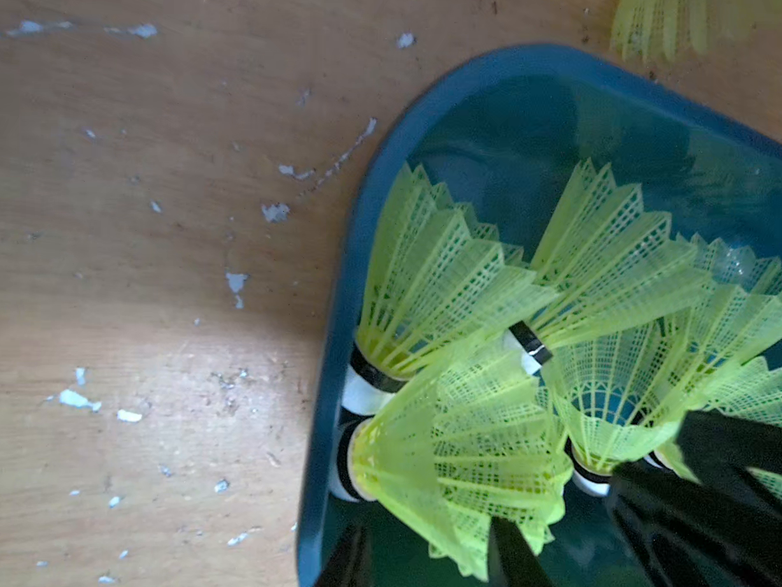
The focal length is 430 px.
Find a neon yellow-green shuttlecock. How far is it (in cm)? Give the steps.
Pixel: (626, 276)
Endpoints: (570, 177), (629, 327)
Apparent span = √((629 - 570)² + (327 - 177)²) = 161 px
True span ≈ 5.8 cm
Depth = focal length · true span / apparent span = 430 · 5.8 / 161 = 15.5 cm
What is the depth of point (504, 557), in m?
0.075
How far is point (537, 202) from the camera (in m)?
0.171
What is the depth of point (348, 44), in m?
0.141
